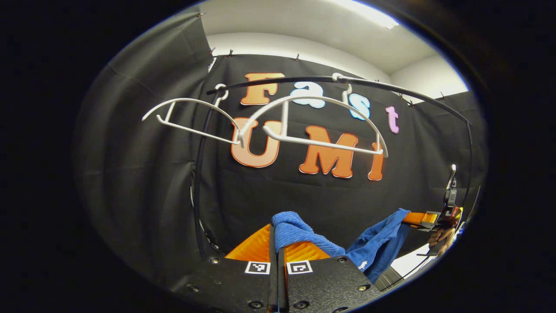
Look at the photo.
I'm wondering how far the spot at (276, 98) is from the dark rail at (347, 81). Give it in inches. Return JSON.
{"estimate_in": 25.1}

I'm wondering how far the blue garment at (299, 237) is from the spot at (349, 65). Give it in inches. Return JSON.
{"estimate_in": 53.3}

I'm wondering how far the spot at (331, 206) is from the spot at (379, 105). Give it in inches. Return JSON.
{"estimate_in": 36.5}

